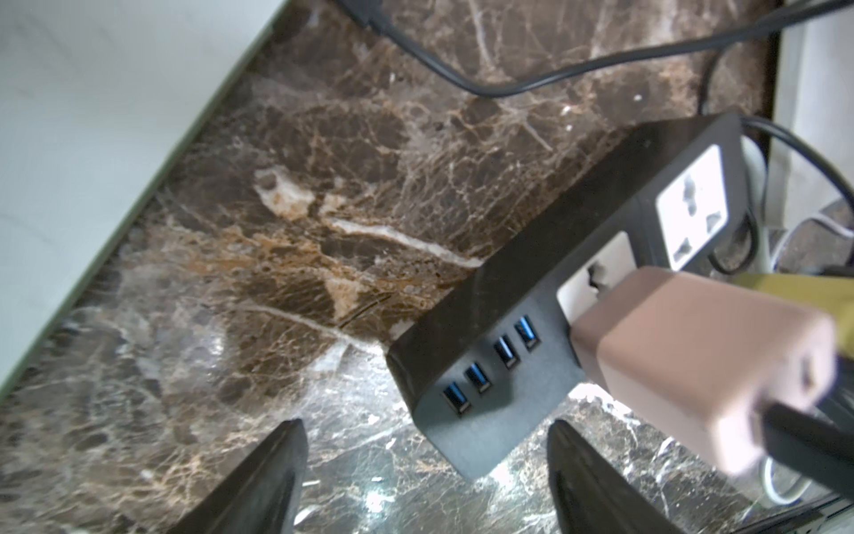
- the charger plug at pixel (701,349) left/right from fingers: 71 millimetres right
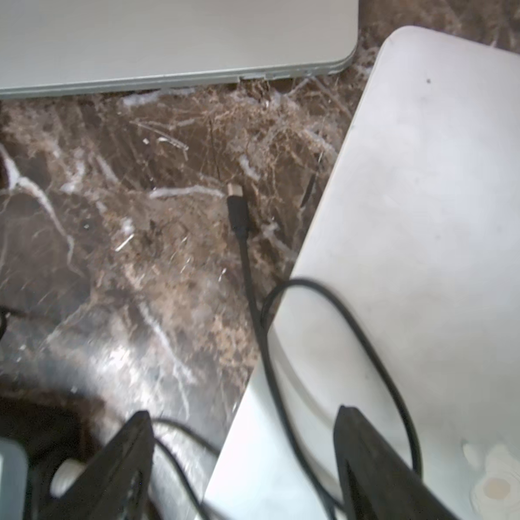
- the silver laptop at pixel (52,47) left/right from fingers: 106 millimetres left
